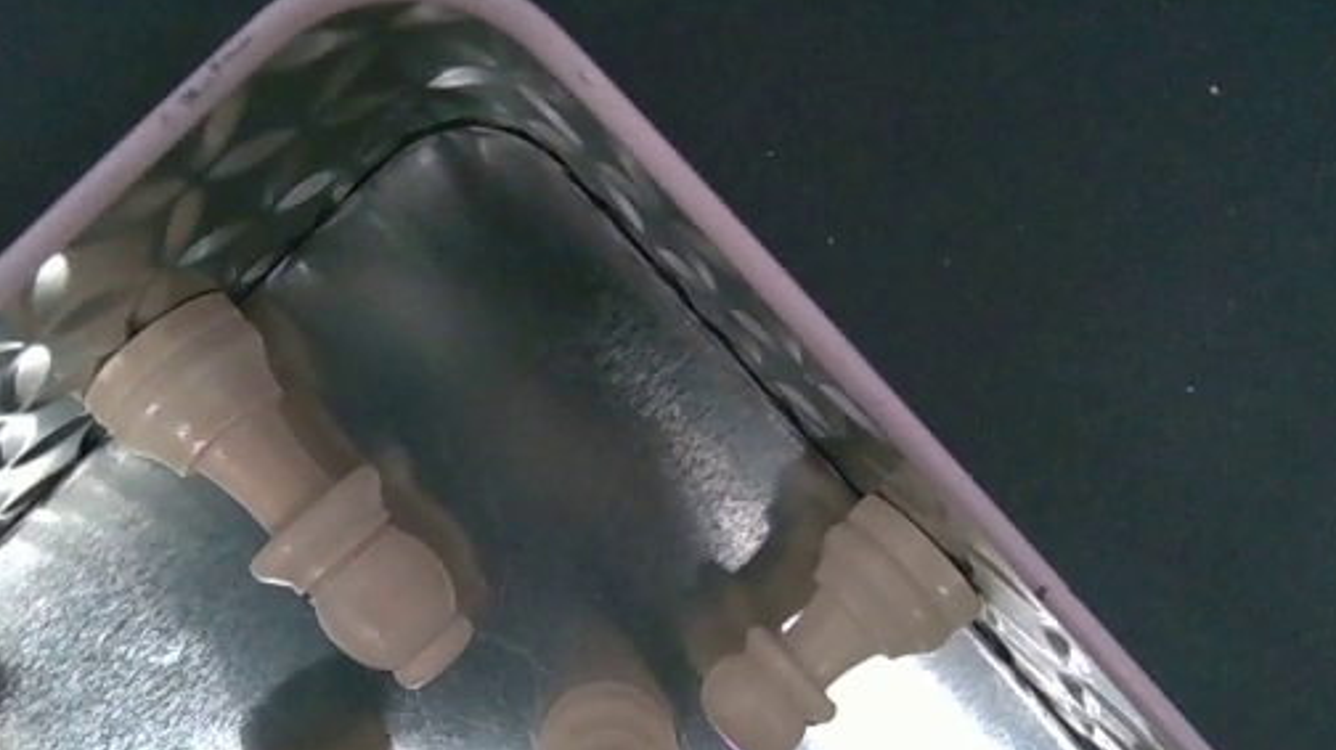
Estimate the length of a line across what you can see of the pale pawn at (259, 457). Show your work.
Real span ≈ 4.2 cm
Edge pixels: (137, 335), (458, 655)
Span in the image = √((458 - 137)² + (655 - 335)²) = 453 px
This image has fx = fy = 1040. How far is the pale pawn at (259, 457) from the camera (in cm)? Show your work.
Depth = focal length · real span / span in the image = 1040 · 4.2 / 453 = 9.6 cm
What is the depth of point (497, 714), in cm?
11.5
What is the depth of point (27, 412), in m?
0.088
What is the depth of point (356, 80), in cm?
7.8
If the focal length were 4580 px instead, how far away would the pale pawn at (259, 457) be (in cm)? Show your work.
Depth = focal length · real span / span in the image = 4580 · 4.2 / 453 = 42.5 cm
